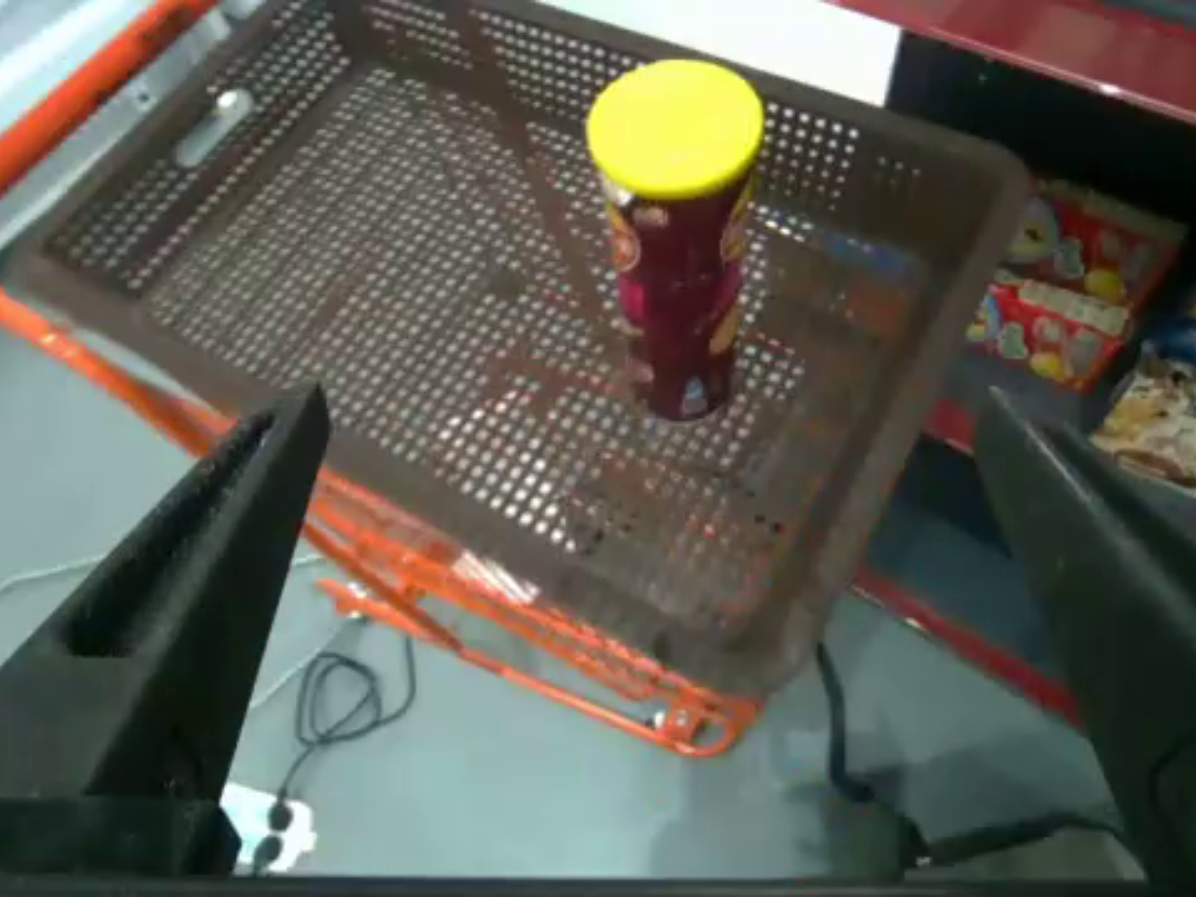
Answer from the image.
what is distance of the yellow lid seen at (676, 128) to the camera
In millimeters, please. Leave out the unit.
344
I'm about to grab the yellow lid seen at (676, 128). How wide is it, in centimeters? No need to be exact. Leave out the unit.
7
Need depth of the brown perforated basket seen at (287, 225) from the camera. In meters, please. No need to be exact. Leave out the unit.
0.63
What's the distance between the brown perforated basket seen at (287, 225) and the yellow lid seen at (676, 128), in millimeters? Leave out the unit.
394
